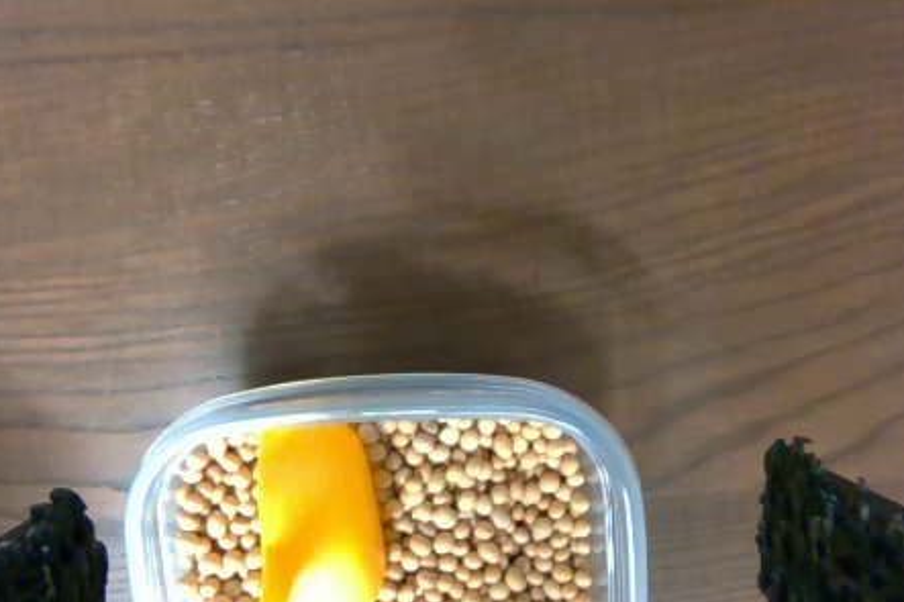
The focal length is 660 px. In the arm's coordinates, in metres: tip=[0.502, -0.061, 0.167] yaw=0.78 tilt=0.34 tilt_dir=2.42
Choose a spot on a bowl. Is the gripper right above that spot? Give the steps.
Bowl: pixel (341, 400)
Going straight down, the gripper lands at: (416, 381)
Offset right in the picture ≈ -0.022 m
Offset up in the picture ≈ -0.006 m
Picture right, in the arm's axes = (cos(yaw), sin(yaw)) = (cos(0.78), sin(0.78)) = (0.711, 0.703)
Picture up, in the arm's axes = (-sin(yaw), cos(yaw)) = (-0.703, 0.711)
Move = offset right · picture right + offset up · picture up = -0.022 · (0.711, 0.703) + (-0.006) · (-0.703, 0.711) = (-0.011, -0.020) m
Target = tip + move = (0.502, -0.061) + (-0.011, -0.020) = (0.491, -0.081) m
Length of the move = √((-0.011)² + (-0.020)²) = 0.023 m
Lined up (within 0.02 m)? 0.023 ≥ 0.02, so no
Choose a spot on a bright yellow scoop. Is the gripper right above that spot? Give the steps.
Bright yellow scoop: pixel (319, 517)
Going straight down, the gripper lands at: (416, 381)
Offset right in the picture ≈ -0.027 m
Offset up in the picture ≈ -0.039 m
Picture right, in the arm's axes = (cos(yaw), sin(yaw)) = (cos(0.78), sin(0.78)) = (0.711, 0.703)
Picture up, in the arm's axes = (-sin(yaw), cos(yaw)) = (-0.703, 0.711)
Move = offset right · picture right + offset up · picture up = -0.027 · (0.711, 0.703) + (-0.039) · (-0.703, 0.711) = (0.008, -0.047) m
Target = tip + move = (0.502, -0.061) + (0.008, -0.047) = (0.510, -0.108) m
Length of the move = √(0.008² + (-0.047)²) = 0.048 m
Lined up (within 0.02 m)? 0.048 ≥ 0.02, so no
